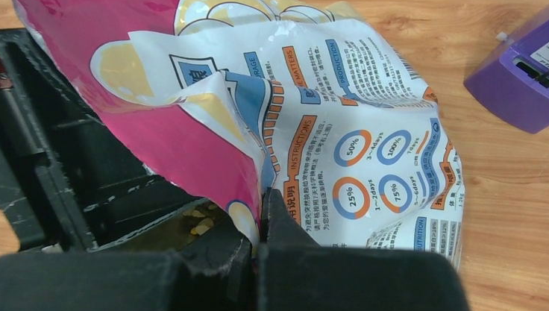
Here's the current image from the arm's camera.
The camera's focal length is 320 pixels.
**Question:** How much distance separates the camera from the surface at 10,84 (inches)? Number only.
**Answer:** 4.6

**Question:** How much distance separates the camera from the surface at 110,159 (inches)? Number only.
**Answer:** 5.8

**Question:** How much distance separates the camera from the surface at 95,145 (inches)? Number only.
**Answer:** 5.6

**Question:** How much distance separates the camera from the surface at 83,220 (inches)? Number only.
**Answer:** 5.4

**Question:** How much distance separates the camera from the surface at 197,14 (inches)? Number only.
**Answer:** 6.4

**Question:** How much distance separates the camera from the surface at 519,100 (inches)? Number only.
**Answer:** 12.5

